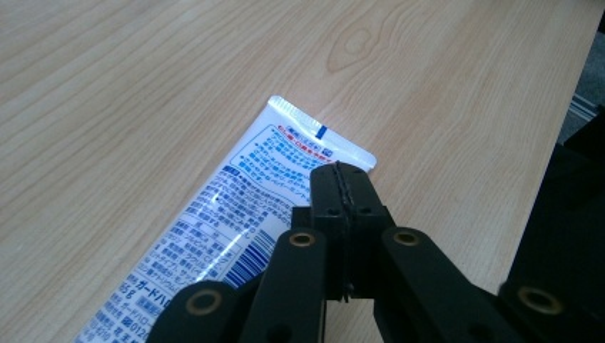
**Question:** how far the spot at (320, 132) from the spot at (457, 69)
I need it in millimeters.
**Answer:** It comes to 106 mm.

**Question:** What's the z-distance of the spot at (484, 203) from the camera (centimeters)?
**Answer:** Roughly 15.8 cm from the viewpoint.

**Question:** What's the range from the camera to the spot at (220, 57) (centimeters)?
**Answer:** Around 17.2 cm.

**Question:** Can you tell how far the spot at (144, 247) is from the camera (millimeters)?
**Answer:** About 128 mm.

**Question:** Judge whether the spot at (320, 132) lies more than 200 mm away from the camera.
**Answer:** No

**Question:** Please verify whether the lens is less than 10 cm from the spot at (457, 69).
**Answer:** No

